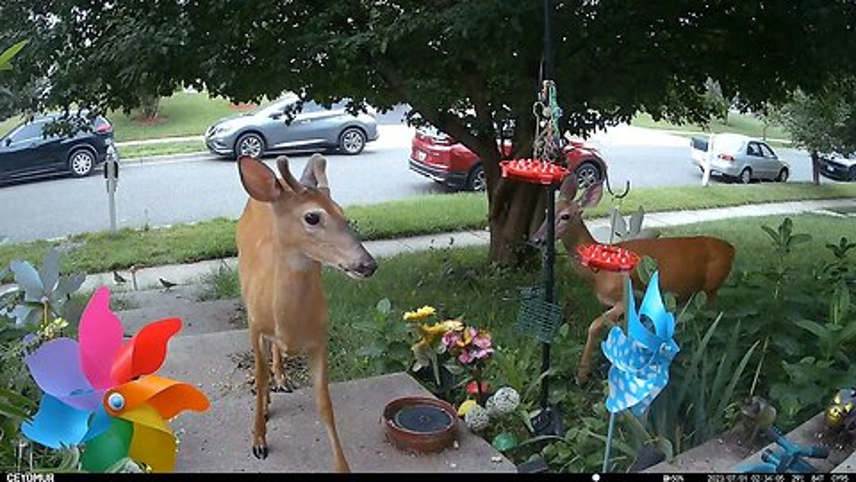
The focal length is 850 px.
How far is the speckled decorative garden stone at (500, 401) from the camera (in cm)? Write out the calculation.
Endpoints: (485, 402), (520, 402)
Physical size: about 14.6 cm
Apparent size = 520 - 485 = 35 px
Distance = focal length * physical size / apparent size = 850 * 14.6 / 35 = 354.6 cm
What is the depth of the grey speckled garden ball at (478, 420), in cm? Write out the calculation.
Endpoints: (476, 404), (476, 432)
Physical size: about 11.4 cm
Apparent size = 432 - 404 = 28 px
Distance = focal length * physical size / apparent size = 850 * 11.4 / 28 = 346.1 cm
